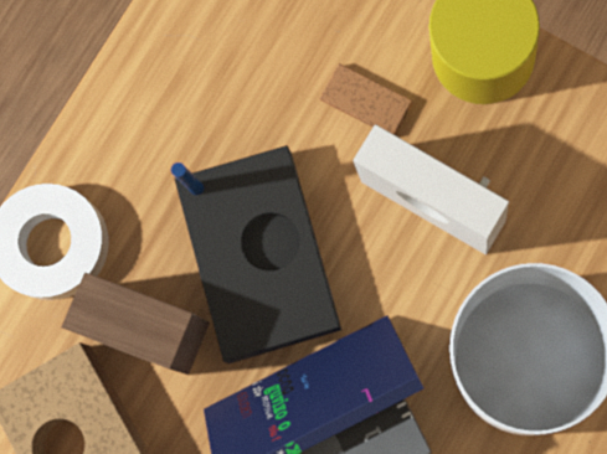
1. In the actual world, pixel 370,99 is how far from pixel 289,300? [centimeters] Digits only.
13
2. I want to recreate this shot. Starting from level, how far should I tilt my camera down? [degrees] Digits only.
80
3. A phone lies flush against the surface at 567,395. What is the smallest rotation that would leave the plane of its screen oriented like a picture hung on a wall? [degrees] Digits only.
90
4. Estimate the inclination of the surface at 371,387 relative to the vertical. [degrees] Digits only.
31
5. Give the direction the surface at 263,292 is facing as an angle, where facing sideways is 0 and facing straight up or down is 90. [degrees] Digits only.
90
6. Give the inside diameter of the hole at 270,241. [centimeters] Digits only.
3
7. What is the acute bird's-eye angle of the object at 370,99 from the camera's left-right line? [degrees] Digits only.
28
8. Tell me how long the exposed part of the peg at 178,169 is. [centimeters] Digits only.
6
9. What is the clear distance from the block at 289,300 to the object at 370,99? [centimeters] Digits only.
4
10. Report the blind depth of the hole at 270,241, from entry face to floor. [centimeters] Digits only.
1
